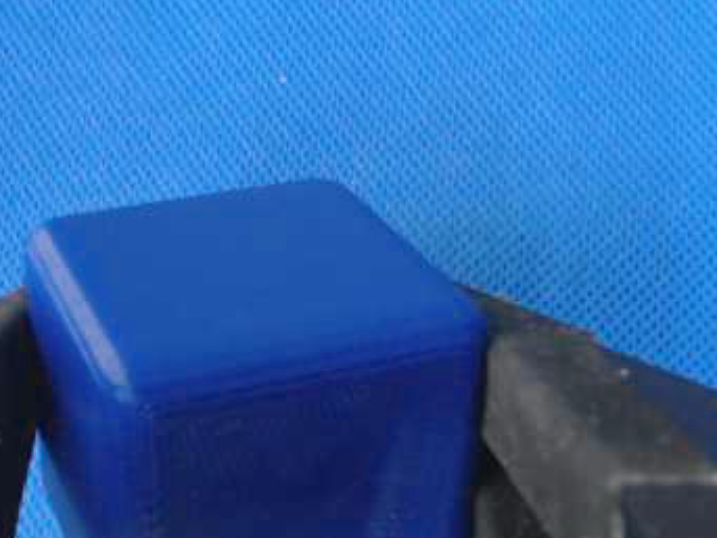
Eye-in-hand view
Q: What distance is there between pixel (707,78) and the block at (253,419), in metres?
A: around 0.112 metres
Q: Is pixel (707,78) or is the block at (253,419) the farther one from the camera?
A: pixel (707,78)
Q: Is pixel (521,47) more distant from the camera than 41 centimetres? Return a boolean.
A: false
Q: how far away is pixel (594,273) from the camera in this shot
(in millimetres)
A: around 200 millimetres
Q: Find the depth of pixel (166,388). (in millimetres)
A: around 120 millimetres
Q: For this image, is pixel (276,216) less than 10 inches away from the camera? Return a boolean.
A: true
